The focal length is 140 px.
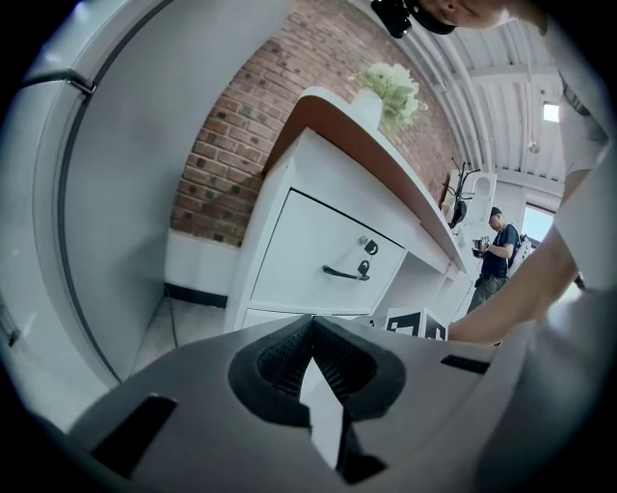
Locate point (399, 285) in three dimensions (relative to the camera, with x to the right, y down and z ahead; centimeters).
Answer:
(50.2, 23.3, 74.8)

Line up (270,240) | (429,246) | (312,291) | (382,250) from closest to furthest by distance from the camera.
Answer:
(270,240)
(312,291)
(382,250)
(429,246)

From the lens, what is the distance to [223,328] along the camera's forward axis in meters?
0.569

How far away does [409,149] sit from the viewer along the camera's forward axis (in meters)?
0.920

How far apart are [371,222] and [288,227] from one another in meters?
0.145

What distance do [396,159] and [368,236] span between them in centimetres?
13.7

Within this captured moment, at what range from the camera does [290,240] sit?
7.79 inches

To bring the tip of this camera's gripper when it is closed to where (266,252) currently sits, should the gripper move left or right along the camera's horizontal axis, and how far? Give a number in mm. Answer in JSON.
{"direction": "left", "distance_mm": 69}

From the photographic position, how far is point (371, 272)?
0.291m

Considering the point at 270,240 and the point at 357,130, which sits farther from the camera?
the point at 270,240

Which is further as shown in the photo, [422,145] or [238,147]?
[422,145]

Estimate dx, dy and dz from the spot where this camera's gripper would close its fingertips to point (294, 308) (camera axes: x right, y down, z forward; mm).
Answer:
(-38, 58, 132)

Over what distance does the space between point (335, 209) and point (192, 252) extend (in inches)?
26.70

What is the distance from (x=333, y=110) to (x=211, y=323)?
0.838m

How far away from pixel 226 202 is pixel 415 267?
0.997m

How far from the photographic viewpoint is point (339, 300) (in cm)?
28.2

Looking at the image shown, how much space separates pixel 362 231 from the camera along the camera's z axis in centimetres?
24.2

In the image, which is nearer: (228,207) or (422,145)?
(228,207)

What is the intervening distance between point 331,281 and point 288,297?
0.079m

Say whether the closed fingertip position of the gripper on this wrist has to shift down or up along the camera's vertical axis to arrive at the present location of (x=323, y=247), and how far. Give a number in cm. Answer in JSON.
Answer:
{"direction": "up", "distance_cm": 4.9}

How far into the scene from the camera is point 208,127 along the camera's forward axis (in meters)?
0.437

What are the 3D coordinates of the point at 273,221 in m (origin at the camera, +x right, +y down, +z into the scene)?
(-0.048, -0.029, 0.178)

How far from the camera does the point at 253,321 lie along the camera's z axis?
0.212 metres

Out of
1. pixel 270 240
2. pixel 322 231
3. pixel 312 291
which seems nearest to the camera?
pixel 270 240

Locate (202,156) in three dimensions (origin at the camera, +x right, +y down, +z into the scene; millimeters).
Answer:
(-458, -374, 474)

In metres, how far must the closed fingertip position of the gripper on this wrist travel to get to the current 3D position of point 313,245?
0.117

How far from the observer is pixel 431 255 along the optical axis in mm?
426
